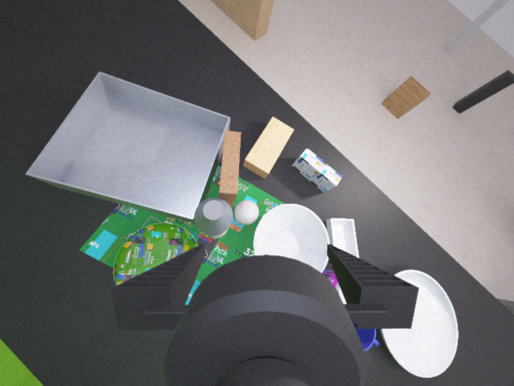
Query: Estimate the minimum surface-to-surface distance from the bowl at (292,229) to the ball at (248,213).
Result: ~0.5 inches
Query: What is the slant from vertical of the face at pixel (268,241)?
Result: ~52 degrees
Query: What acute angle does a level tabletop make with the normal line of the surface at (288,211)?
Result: ~44 degrees
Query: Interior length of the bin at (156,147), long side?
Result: ~11.1 inches
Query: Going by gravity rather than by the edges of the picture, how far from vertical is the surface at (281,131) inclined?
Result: ~90 degrees
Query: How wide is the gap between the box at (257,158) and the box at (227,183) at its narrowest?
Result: ~0.9 inches
